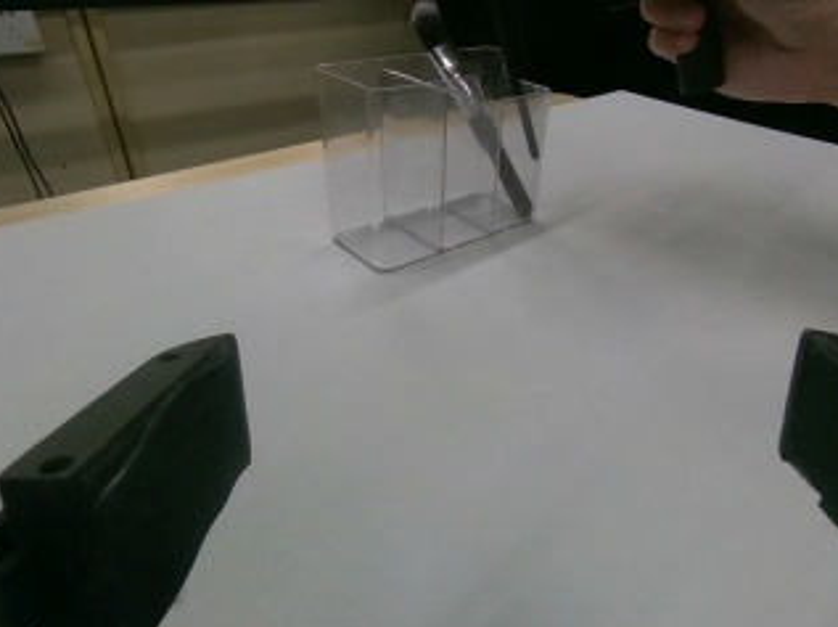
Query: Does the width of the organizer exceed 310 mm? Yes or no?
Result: No
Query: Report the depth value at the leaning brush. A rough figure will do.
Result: Around 311 mm
